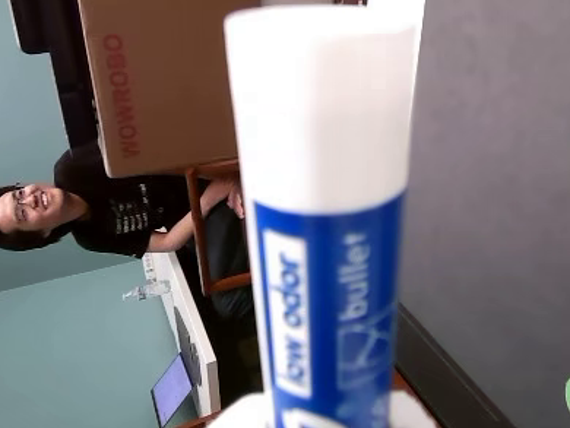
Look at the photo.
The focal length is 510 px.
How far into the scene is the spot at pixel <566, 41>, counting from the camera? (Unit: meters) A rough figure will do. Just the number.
0.2
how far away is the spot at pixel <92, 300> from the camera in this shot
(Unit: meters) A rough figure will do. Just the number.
2.7
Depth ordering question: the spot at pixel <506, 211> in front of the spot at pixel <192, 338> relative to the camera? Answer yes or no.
Yes.
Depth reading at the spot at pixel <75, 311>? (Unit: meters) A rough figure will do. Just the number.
2.7
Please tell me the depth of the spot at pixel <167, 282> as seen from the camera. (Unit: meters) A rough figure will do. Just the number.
2.1
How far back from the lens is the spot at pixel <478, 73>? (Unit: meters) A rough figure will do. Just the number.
0.3
